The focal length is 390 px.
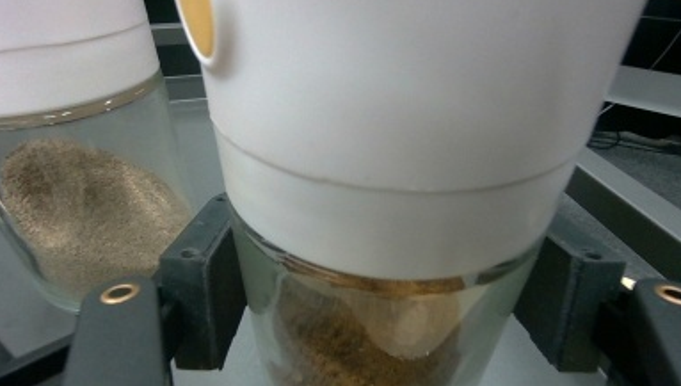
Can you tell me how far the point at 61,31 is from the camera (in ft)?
0.373

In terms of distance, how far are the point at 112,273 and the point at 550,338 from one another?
153 mm

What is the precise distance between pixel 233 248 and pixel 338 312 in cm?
3.0

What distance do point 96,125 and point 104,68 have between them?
0.020 meters

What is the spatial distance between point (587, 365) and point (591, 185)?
0.242 meters

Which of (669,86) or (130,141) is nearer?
(130,141)

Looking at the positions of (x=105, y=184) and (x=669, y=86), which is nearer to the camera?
(x=105, y=184)

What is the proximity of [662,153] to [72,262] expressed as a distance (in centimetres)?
203.9

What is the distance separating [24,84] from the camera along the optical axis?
115 mm

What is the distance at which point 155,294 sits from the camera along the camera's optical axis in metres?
0.066

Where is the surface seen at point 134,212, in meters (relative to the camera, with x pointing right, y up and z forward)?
(-0.083, -0.008, 0.154)

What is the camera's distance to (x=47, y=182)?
0.133 m

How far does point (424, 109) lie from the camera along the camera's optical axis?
44 mm

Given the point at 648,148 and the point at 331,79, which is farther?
the point at 648,148

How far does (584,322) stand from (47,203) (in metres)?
0.166

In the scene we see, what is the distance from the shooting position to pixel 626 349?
0.224 ft

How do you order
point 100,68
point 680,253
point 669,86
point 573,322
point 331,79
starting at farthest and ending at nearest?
point 669,86
point 680,253
point 100,68
point 573,322
point 331,79

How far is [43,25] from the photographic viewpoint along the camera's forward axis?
11.1cm

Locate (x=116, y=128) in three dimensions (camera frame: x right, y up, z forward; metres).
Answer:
(-0.081, 0.023, 0.138)

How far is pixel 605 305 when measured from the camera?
0.073 meters

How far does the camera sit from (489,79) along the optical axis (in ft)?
0.138

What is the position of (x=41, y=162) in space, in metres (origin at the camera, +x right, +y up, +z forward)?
(-0.102, 0.010, 0.129)

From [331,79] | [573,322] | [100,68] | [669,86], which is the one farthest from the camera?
[669,86]
